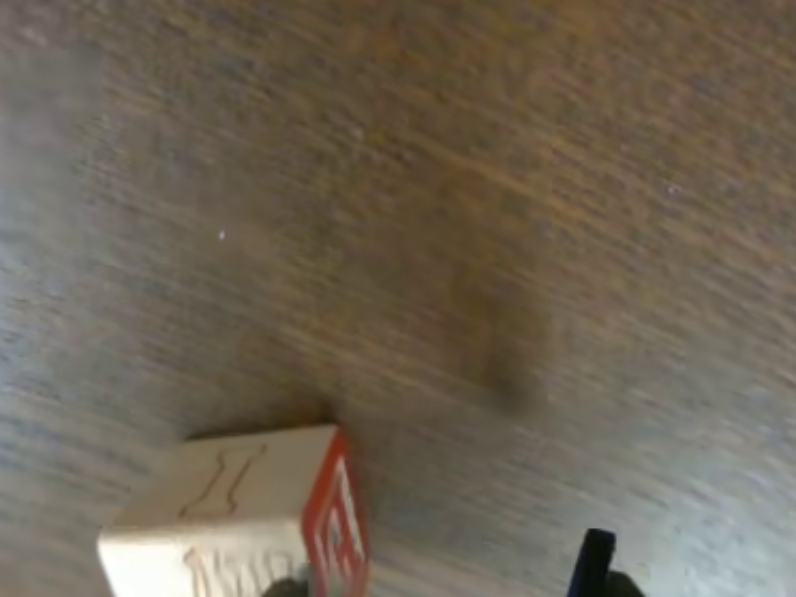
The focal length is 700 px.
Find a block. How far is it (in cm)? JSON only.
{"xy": [242, 518], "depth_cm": 9.6}
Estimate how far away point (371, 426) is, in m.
0.120
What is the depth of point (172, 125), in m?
0.104
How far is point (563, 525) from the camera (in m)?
0.124
